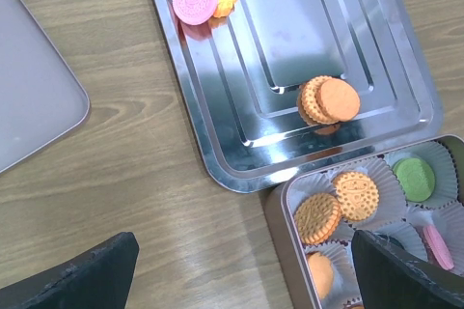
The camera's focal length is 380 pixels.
<question>To line up with the shiny ribbed steel tray located at (339, 24), should the gripper head left or head right?</question>
<answer>right</answer>
<question>Toward the round orange cookie located at (317, 214) in the image: is the shiny ribbed steel tray located at (339, 24) moved up or down?</question>
<answer>down</answer>
<question>Determine whether the round orange cookie located at (317, 214) lies to the right or left of the gripper in image coordinates.</question>
<answer>right</answer>
<question>Down or up in the picture: which way must the shiny ribbed steel tray located at (339, 24) go to end up at the green cookie located at (414, 173)?</question>
<answer>down</answer>
<question>Relative to the gripper, is the green cookie located at (414, 173) positioned on the left or the right in this image?</question>
<answer>right</answer>
